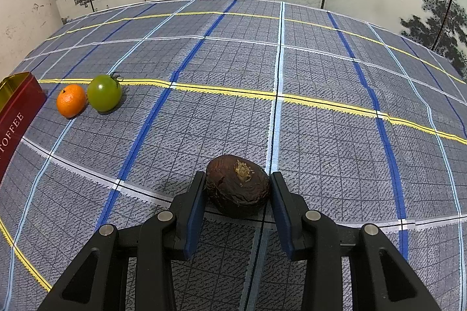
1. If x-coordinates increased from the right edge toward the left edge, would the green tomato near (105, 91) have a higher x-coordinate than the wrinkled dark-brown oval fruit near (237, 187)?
Yes
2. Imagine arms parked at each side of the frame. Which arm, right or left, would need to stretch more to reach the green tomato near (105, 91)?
Right
